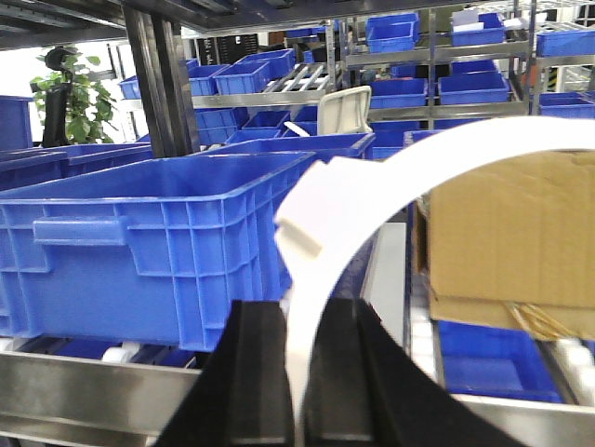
* **closer to camera (the surface at (85,16) vs the surface at (115,340)):** surface at (115,340)
* **the surface at (49,239) vs the surface at (366,213) closest:** surface at (366,213)
* **3D dist the surface at (85,16) to the surface at (17,104) (metres):** 0.433
